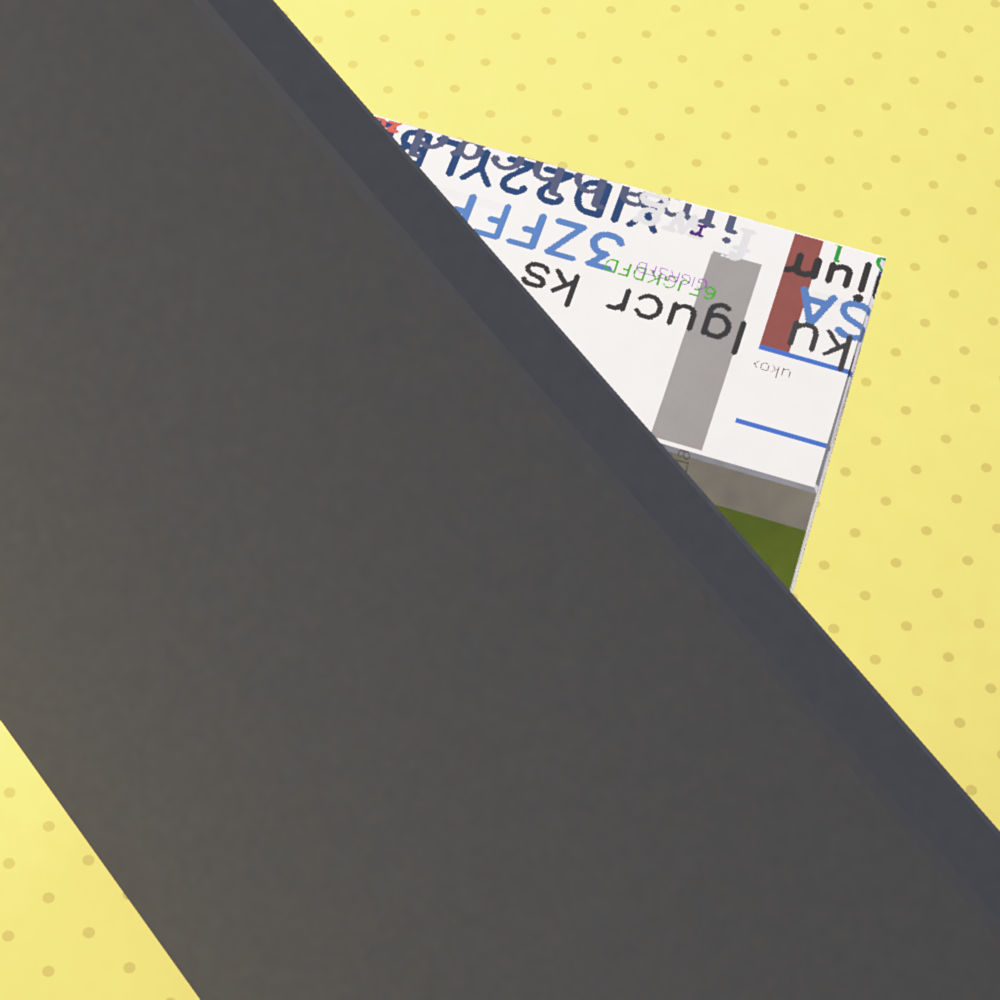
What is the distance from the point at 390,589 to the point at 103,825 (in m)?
0.23

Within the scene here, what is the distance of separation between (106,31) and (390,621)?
0.281 ft

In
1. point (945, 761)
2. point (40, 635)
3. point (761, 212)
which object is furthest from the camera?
point (761, 212)

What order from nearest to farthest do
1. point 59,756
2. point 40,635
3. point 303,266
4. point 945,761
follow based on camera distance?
point 303,266 → point 40,635 → point 59,756 → point 945,761

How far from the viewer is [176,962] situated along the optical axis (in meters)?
0.63

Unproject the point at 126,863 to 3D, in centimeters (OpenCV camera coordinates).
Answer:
(-7.5, 7.3, 62.6)

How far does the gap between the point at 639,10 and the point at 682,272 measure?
1.073 ft

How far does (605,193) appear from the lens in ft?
2.08

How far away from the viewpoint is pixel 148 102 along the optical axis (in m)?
0.39

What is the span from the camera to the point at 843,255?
630 mm

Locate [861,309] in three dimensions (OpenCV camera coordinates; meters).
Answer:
(0.072, -0.038, 0.623)

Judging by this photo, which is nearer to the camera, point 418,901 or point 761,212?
point 418,901

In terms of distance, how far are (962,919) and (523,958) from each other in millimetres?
135

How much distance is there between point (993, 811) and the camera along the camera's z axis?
79.9 centimetres

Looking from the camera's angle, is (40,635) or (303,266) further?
(40,635)

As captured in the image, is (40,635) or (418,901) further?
(40,635)

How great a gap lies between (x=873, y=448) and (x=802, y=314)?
0.787 ft

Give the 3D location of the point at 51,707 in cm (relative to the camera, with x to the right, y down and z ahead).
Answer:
(-8.8, 4.1, 61.3)

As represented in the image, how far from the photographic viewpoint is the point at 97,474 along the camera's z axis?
500mm

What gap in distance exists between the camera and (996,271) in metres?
0.89

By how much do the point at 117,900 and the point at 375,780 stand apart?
0.33 m

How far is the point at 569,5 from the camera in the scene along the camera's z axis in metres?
0.94

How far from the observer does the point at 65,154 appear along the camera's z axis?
0.43 metres
